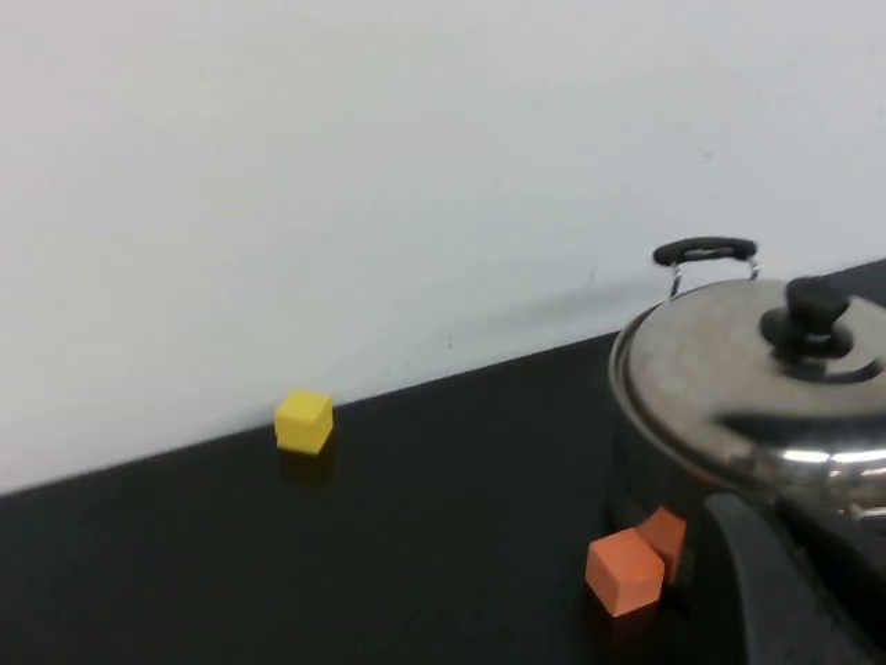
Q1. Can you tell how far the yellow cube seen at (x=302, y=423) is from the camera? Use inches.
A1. 26.3 inches.

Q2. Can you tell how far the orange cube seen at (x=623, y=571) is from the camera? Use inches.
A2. 21.3 inches.

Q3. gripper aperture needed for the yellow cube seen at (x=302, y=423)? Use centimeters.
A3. 5.0 centimeters.

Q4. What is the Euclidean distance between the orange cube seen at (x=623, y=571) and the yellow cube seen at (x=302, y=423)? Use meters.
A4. 0.274 meters.

